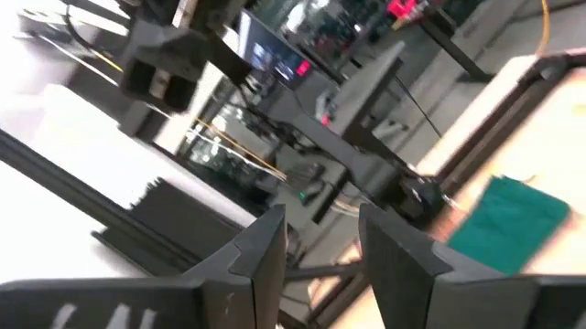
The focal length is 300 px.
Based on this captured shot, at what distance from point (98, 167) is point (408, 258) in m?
3.476

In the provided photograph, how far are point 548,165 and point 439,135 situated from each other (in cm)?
216.1

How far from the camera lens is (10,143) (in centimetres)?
50.5

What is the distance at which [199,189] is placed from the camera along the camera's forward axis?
3454 mm

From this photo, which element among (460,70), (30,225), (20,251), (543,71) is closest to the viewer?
(543,71)

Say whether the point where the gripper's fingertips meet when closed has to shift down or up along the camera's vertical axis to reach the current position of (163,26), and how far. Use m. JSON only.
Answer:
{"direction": "up", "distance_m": 0.134}

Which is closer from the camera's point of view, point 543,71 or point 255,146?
point 543,71

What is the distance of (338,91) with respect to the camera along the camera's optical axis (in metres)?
1.463

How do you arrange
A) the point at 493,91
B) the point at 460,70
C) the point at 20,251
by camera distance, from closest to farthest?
the point at 493,91 → the point at 20,251 → the point at 460,70

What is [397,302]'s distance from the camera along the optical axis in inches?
2.91

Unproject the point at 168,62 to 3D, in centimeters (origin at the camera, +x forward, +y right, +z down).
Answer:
(25.9, -11.5, -9.0)

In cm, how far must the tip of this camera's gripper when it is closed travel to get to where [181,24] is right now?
22.4

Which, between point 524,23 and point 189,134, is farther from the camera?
point 189,134

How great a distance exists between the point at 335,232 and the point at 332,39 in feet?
7.096

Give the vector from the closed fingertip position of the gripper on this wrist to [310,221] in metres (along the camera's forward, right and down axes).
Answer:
(0.867, 0.029, 0.169)

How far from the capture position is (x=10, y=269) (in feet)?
6.806

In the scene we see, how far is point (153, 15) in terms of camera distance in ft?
0.810

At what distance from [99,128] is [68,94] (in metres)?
0.489

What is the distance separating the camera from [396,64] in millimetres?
1068

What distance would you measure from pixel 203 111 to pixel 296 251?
1.953 m

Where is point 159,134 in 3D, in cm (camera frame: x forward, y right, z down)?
(347.6, -163.6, -35.2)

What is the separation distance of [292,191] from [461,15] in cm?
346.8

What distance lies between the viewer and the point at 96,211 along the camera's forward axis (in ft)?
1.743

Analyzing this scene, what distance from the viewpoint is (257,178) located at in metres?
3.648

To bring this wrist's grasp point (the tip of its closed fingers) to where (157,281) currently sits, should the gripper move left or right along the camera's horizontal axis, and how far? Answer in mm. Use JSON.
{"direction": "left", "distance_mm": 27}

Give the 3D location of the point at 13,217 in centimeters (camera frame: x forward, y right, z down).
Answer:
(234.2, -227.8, 41.9)

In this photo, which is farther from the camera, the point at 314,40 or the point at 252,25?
the point at 314,40
